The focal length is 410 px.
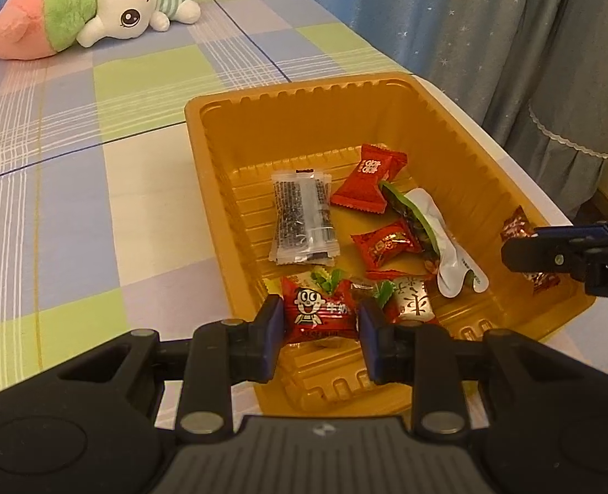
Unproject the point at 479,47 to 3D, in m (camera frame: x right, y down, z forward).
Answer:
(0.561, -0.630, 1.125)

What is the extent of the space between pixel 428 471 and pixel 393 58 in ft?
3.474

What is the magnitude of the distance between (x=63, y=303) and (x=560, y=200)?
4.935 feet

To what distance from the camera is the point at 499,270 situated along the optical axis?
0.939ft

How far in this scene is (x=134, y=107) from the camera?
40.8 cm

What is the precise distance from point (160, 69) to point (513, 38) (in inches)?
45.09

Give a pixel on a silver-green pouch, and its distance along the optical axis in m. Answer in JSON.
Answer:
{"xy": [436, 235], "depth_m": 0.291}

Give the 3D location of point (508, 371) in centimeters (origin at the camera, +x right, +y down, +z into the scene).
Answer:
(4.2, 2.7, 7.6)

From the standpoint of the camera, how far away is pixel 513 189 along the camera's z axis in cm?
27.0

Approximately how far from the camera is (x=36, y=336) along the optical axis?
0.246m

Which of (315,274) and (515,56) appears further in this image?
(515,56)

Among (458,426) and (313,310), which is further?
(313,310)

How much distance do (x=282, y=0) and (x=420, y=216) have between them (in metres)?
0.540

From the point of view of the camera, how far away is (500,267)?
28.5 centimetres

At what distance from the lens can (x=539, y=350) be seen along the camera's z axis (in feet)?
0.271

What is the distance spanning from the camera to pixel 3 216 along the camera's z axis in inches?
11.99

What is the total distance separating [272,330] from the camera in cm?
12.1

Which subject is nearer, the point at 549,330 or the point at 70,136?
the point at 549,330

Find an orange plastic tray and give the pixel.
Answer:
(218,164)
